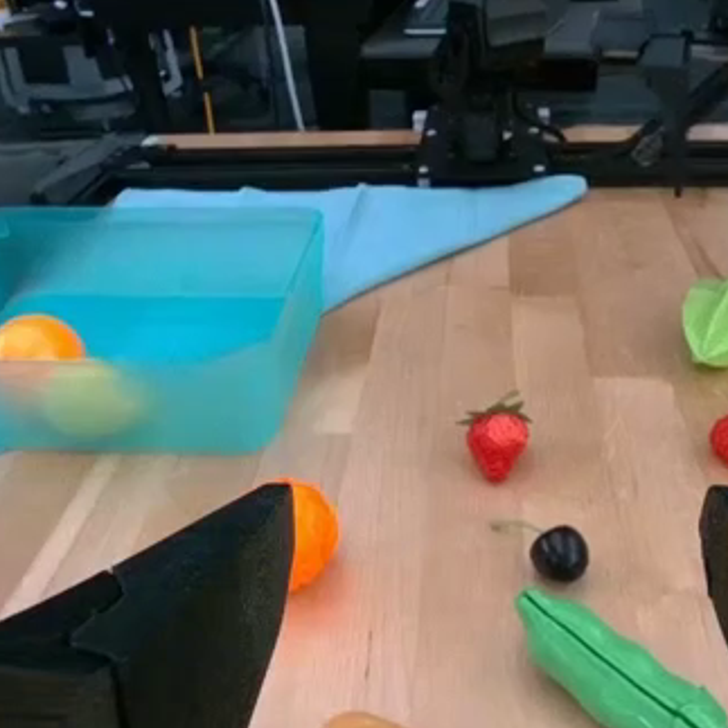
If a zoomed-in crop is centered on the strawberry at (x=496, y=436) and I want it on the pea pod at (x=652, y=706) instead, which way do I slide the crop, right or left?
right

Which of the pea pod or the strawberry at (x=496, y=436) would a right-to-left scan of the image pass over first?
the pea pod

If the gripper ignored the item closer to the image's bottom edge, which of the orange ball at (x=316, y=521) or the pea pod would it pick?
the orange ball

